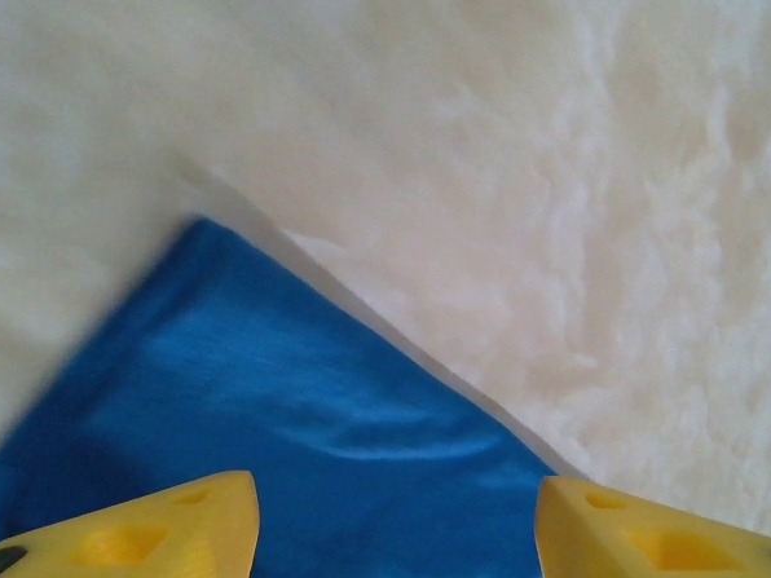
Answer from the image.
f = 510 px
Is the fingertip distance to the heaped blue cloth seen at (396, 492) shorter than 5 centimetres? True or false? -> false
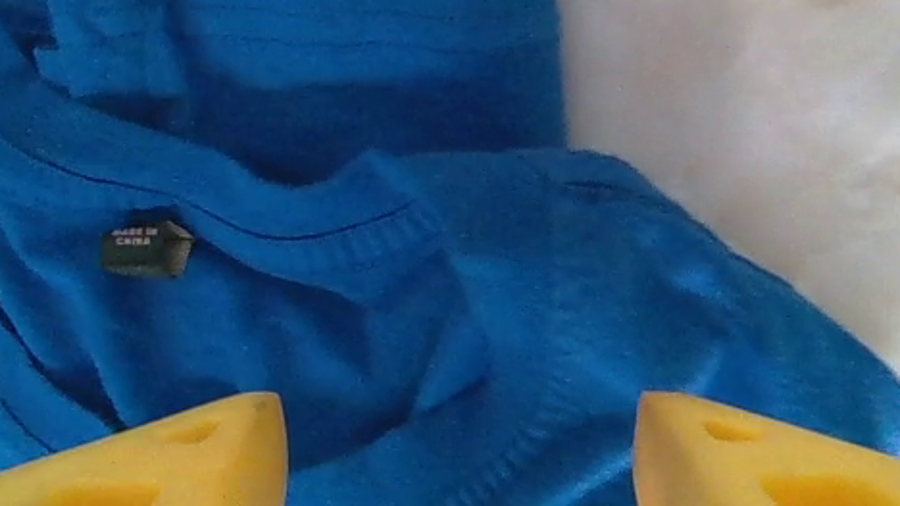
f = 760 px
Is the fingertip distance to the blue cloth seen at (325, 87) shorter than 6 centimetres? True or false? -> false
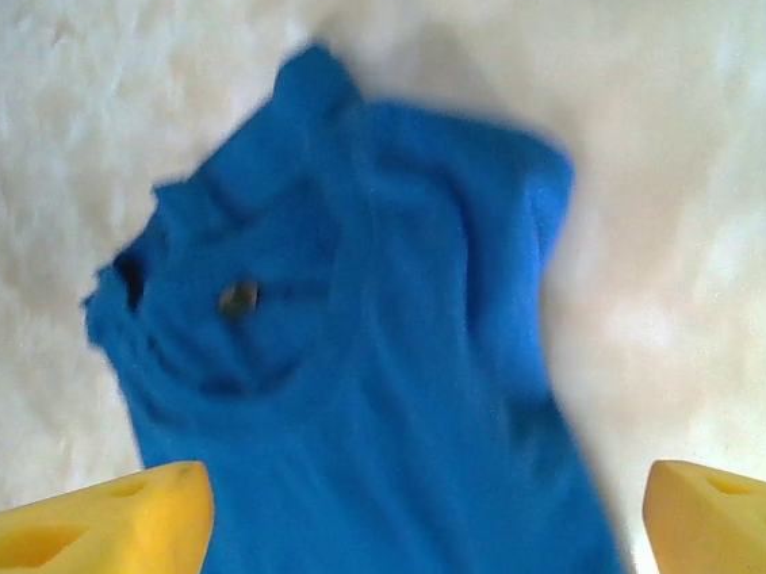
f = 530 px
Is the fingertip distance to the blue cloth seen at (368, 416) shorter than 20 centimetres? True or false? -> true
